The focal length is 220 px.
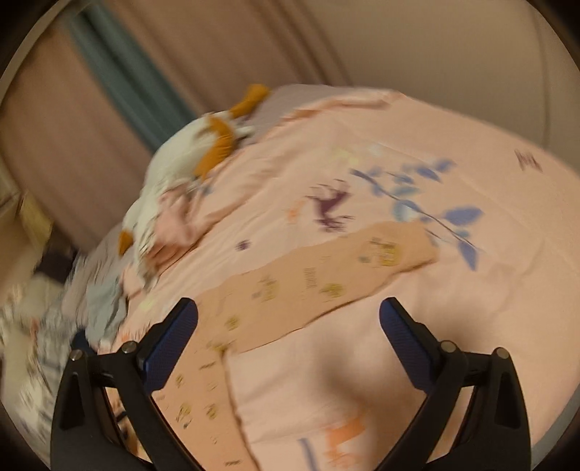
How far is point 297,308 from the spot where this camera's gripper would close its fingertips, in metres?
0.156

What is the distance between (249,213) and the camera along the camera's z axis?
49.8cm

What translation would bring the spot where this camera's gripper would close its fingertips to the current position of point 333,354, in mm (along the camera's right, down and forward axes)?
(45, 91, 84)

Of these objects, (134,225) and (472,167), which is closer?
(472,167)

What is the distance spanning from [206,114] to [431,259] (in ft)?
2.754

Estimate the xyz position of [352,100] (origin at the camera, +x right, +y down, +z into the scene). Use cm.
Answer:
(16.4, -36.3, 49.7)

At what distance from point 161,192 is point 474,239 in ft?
2.194

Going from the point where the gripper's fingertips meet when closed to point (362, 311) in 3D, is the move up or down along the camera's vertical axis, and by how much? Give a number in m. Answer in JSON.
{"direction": "down", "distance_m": 0.048}

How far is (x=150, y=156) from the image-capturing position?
109.9cm

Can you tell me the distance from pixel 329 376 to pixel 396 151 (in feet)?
1.247

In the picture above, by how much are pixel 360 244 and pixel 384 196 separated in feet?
0.306

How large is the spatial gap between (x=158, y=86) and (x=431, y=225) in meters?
1.394

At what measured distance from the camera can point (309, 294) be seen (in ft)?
0.922

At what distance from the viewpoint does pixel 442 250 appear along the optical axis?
21.4 centimetres

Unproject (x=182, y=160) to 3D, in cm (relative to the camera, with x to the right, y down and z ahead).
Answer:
(-40.7, -28.4, 72.8)

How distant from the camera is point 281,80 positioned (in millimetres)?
1093

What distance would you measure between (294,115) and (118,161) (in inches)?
47.15

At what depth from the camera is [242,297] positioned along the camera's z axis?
13.34 inches

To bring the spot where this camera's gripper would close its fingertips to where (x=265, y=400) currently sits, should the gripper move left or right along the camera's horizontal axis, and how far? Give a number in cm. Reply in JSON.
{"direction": "left", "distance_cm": 3.1}

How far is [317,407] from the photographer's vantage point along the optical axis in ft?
0.585

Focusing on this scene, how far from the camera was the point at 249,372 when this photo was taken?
24.6 centimetres

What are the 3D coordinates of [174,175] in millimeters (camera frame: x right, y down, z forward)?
(-438, -232, 736)

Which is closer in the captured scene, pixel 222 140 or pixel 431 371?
pixel 431 371

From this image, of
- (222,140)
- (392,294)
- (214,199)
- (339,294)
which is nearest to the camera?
(392,294)

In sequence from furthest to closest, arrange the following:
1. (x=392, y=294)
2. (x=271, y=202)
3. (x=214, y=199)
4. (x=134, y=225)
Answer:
(x=134, y=225)
(x=214, y=199)
(x=271, y=202)
(x=392, y=294)

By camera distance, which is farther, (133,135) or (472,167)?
(133,135)

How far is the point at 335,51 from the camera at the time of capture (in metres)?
1.035
